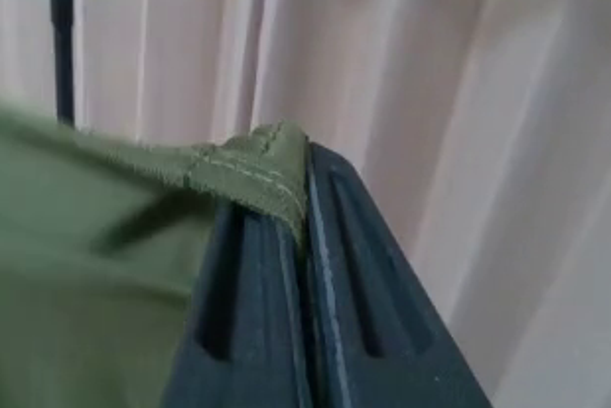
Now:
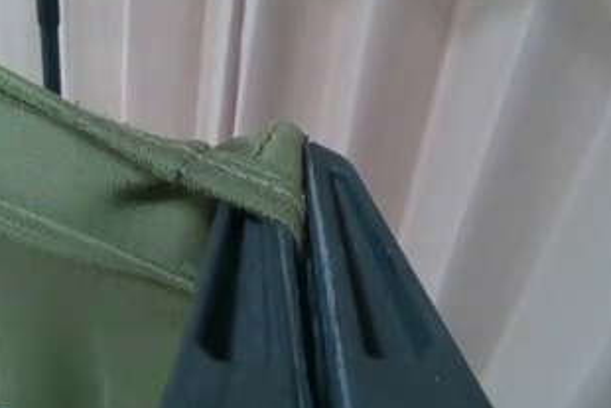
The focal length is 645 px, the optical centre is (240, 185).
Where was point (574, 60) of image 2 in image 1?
[601, 73]
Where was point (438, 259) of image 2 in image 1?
[455, 272]
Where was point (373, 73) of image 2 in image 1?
[392, 82]
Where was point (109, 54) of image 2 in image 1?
[124, 56]
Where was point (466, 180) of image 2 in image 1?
[485, 192]
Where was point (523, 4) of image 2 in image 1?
[549, 15]
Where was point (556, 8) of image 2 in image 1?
[584, 20]
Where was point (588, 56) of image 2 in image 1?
out of view
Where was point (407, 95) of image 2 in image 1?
[426, 105]
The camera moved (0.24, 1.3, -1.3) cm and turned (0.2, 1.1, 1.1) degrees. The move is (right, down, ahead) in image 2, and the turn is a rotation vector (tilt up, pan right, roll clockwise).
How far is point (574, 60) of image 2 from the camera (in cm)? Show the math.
Match in image 1: (601, 73)
Lens distortion: small
With the camera's turn undone = (601, 73) rotated by (-0.2, -1.1, -1.1) degrees = (583, 70)
Disparity in y = 70 - 60 = 10 px
Pixels from centre = 70 - 185 = -115 px
Depth = (focal length * move down - pixels from centre * move ahead) / disparity = (645 * 1.3 - (-115) * (-1.3)) / 10 = (838.5 - 149.5) / 10 = 689 / 10 = 68.9 cm
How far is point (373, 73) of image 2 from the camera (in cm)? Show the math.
Match in image 1: (392, 82)
Lens distortion: small
With the camera's turn undone = (392, 82) rotated by (-0.2, -1.1, -1.1) degrees = (377, 82)
Disparity in y = 82 - 73 = 9 px, too small to triangulate
Estimated depth: about 80.2 cm
